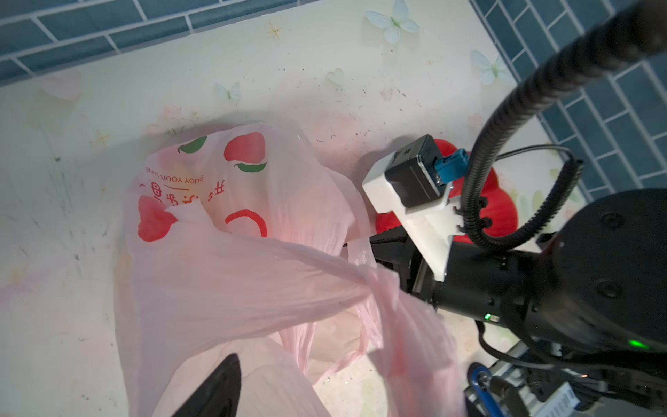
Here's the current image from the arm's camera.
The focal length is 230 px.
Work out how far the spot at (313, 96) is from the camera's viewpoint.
43.7 centimeters
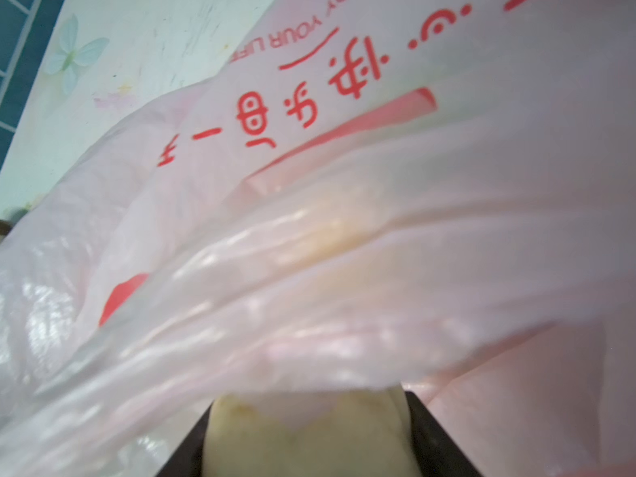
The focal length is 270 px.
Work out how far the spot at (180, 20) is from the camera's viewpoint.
32.0 centimeters
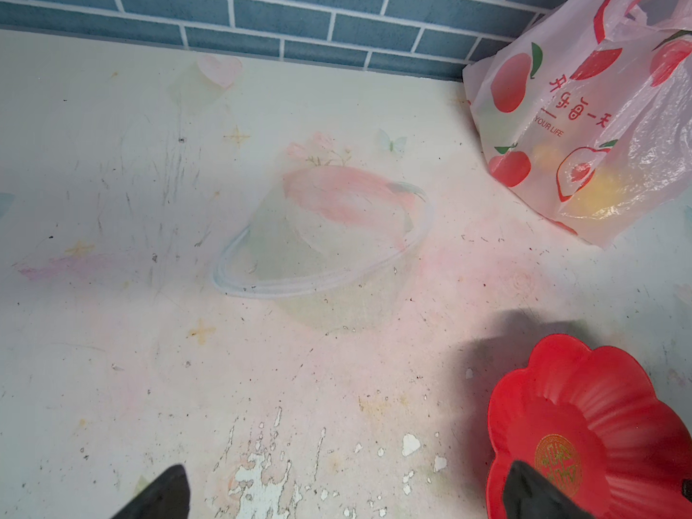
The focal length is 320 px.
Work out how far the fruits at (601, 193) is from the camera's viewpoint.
41.3 centimeters
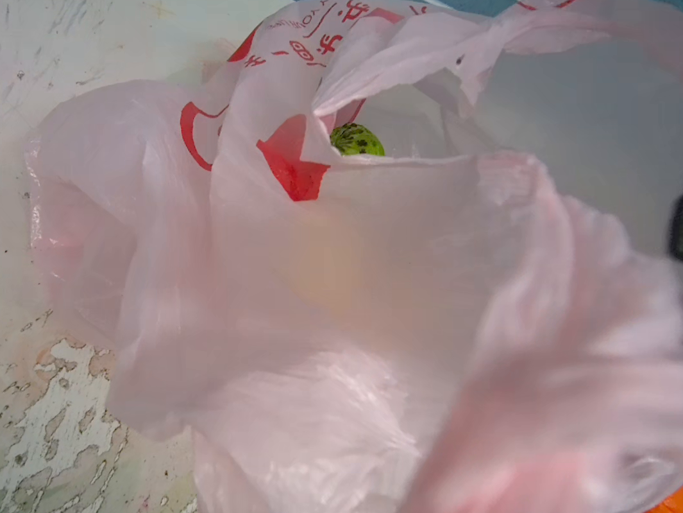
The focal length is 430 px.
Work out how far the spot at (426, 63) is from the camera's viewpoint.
16.4 centimeters
